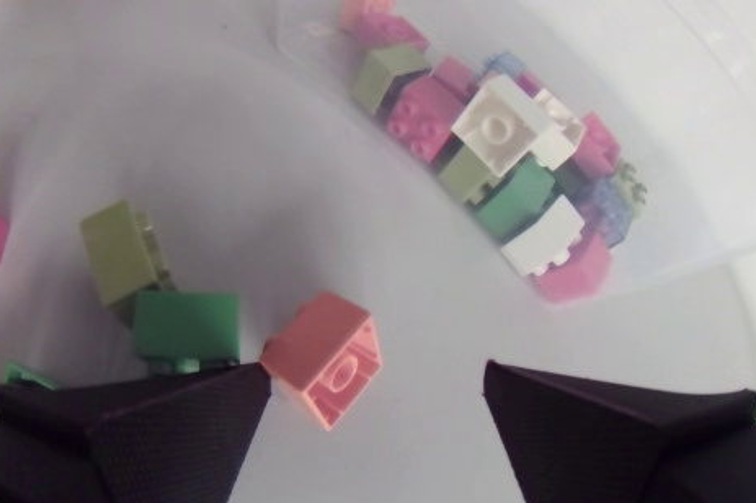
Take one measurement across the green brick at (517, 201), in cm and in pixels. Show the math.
Actual size: about 2.2 cm
Opposite edges: (500, 184), (534, 218)
Size in pixels = sqrt((534 - 500)^2 + (218 - 184)^2) = 48 px
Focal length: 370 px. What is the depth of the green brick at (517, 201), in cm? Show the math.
Distance from the camera = focal length * actual size / size in pixels = 370 * 2.2 / 48 = 17.0 cm
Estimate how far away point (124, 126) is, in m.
0.135
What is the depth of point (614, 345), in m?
0.195
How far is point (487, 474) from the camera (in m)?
0.138
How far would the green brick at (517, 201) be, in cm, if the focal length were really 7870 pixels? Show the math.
Distance from the camera = focal length * actual size / size in pixels = 7870 * 2.2 / 48 = 360.7 cm
